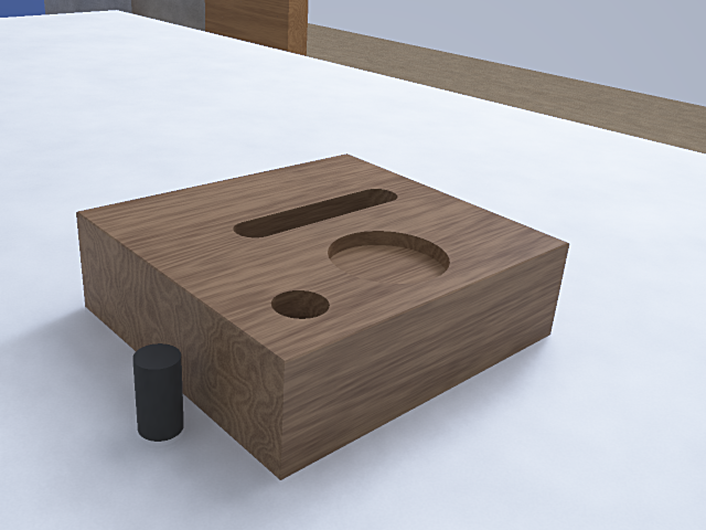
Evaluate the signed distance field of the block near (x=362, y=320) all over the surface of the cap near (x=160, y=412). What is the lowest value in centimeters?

0.8

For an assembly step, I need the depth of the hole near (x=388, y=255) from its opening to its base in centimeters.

0.6

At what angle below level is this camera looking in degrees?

26

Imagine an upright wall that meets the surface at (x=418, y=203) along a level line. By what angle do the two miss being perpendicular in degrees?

0

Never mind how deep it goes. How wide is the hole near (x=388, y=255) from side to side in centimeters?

4.5

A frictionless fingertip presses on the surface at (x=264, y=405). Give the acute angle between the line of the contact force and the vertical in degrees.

90

